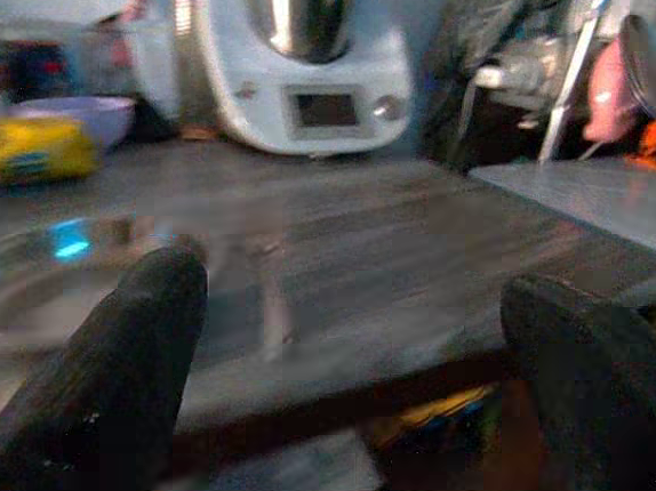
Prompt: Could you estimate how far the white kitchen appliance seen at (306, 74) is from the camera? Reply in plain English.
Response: The white kitchen appliance seen at (306, 74) is at a depth of 63.3 centimetres.

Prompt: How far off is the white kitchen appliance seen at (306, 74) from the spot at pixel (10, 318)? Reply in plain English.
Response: The Euclidean distance from the spot at pixel (10, 318) to the white kitchen appliance seen at (306, 74) measures 49.2 centimetres.

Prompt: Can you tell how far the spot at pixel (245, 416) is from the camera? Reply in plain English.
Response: The spot at pixel (245, 416) is at a depth of 24.0 centimetres.

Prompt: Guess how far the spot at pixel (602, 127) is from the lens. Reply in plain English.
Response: From the viewpoint of this photo, the spot at pixel (602, 127) is 68.2 centimetres away.

